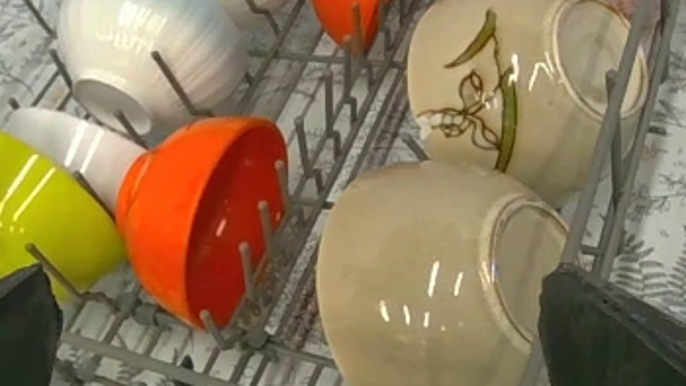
Should a centred tool travel away from or towards the right side of the frame to grab the yellow-green bowl at x=12, y=200?

Away from

If the photo were rotated 180 degrees, which side would the orange bowl at x=196, y=189 end up on, right or left?

Right

If a marble started at the yellow-green bowl at x=12, y=200 and rolled straight toward the left edge of the photo, would it cross the photo's centre line?

No

